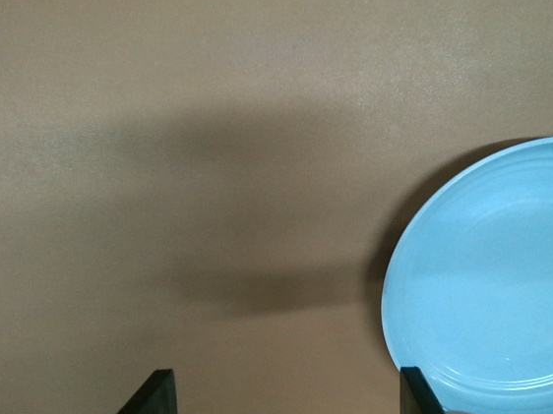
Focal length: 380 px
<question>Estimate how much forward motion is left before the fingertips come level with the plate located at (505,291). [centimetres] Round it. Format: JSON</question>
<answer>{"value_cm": 9}</answer>
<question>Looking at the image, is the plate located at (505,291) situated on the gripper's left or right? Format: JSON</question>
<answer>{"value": "right"}</answer>
